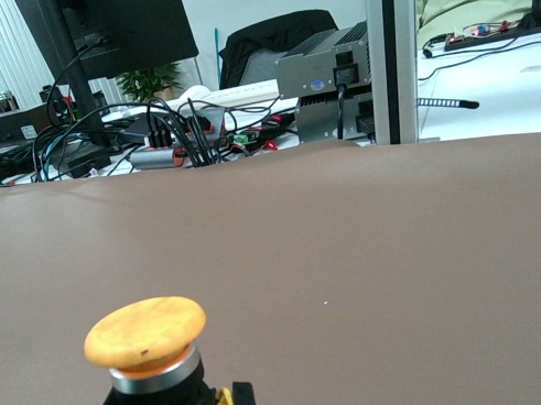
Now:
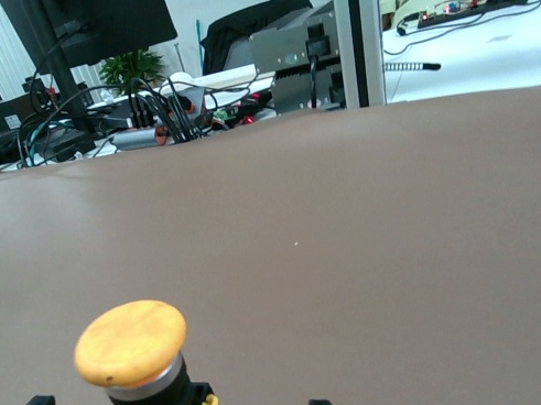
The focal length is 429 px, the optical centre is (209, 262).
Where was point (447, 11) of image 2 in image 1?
[476, 34]
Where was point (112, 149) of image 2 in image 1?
[128, 167]
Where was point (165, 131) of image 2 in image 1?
[183, 152]
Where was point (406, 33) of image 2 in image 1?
[432, 55]
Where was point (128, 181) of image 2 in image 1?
[144, 207]
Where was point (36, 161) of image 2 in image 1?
[51, 175]
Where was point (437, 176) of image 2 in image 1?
[479, 232]
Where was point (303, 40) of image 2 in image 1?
[331, 67]
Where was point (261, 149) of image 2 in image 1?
[284, 181]
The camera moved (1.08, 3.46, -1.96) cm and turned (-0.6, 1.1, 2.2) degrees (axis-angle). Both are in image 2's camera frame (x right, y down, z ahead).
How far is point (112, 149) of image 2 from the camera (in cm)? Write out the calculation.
Match in image 1: (128, 167)
Lens distortion: small
Corrected for the turn = (128, 167) rotated by (0.6, -1.1, -2.2) degrees = (116, 165)
Disparity in y = 165 - 149 = 16 px
Pixels from centre = 165 - 262 = -97 px
Depth = (focal length · move down - pixels from centre · move ahead) / disparity = (429 · 3.46 - (-97) · (-1.96)) / 16 = (1484.34 - 190.12) / 16 = 1294.22 / 16 = 80.9 cm
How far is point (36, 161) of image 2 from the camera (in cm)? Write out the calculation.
Match in image 1: (51, 175)
Lens distortion: small
Corrected for the turn = (51, 175) rotated by (0.6, -1.1, -2.2) degrees = (38, 176)
Disparity in y = 176 - 161 = 15 px
Pixels from centre = 176 - 262 = -86 px
Depth = (focal length · move down - pixels from centre · move ahead) / disparity = (429 · 3.46 - (-86) · (-1.96)) / 15 = (1484.34 - 168.56) / 15 = 1315.78 / 15 = 87.7 cm
